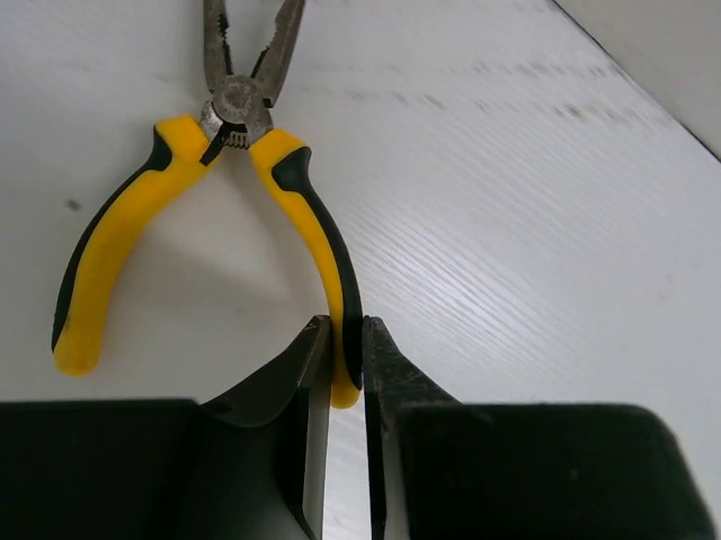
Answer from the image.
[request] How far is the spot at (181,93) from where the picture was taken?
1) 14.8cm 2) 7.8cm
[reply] 1) 14.8cm
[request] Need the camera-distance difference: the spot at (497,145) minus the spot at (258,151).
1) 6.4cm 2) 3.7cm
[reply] 2) 3.7cm
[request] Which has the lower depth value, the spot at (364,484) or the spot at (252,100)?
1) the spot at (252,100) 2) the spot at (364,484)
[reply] 1) the spot at (252,100)
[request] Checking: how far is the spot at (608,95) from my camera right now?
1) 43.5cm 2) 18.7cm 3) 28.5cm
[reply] 2) 18.7cm
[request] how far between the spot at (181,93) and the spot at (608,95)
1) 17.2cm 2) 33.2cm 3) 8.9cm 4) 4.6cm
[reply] 1) 17.2cm
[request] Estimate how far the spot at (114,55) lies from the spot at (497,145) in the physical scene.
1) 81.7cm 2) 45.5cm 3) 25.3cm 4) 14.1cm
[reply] 4) 14.1cm
